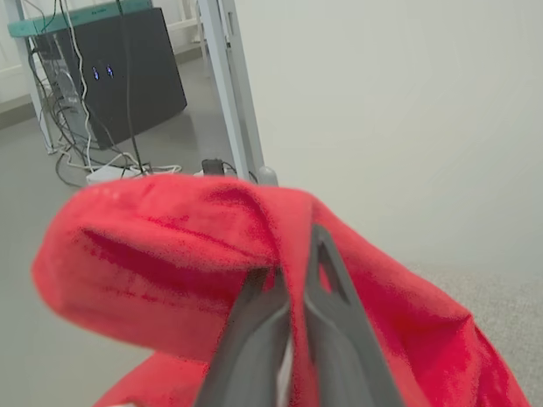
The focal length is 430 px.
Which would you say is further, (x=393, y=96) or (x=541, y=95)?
(x=393, y=96)

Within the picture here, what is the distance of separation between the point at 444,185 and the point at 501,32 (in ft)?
0.731

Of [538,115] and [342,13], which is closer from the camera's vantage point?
[538,115]

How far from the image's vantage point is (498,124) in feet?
1.698

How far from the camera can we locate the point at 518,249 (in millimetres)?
587

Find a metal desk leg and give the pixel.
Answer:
(222,78)

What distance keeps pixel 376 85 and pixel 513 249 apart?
311 mm

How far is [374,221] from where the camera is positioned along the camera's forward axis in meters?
0.746

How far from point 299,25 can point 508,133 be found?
33.5cm

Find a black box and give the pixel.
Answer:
[116, 73]

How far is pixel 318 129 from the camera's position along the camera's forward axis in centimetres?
71.5

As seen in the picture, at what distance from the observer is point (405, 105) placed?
23.25 inches

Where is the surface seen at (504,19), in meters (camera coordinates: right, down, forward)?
(0.260, -0.207, 0.459)

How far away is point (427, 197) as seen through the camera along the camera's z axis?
642 mm

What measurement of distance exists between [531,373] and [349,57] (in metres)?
0.489

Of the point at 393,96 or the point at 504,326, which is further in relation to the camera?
the point at 393,96

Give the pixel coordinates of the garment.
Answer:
(168,257)

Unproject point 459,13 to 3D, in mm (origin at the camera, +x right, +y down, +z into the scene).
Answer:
(220, -224, 487)

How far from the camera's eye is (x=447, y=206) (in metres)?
0.629

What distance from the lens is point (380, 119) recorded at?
62.8 centimetres
